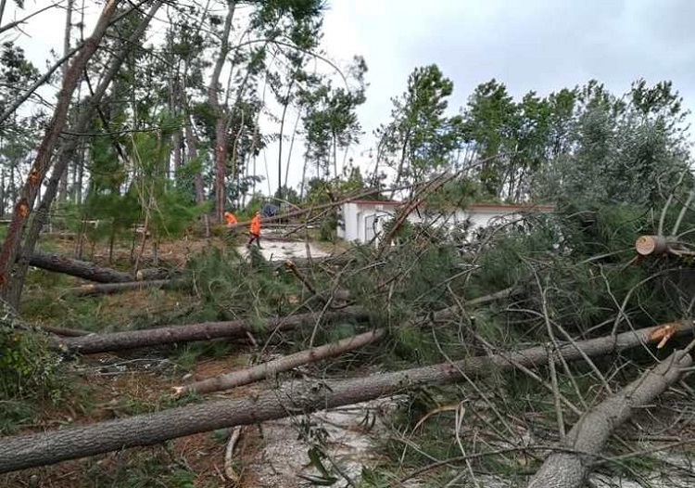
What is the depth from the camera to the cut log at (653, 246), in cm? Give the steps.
Opposite edges: (634, 248), (675, 241)
Actual size across the view ≈ 29.5 cm
Size in pixels = √((675 - 634)² + (248 - 241)²) = 42 px
Focal length ≈ 480 px
Distance from the camera = focal length · actual size / size in pixels = 480 · 29.5 / 42 = 337.1 cm
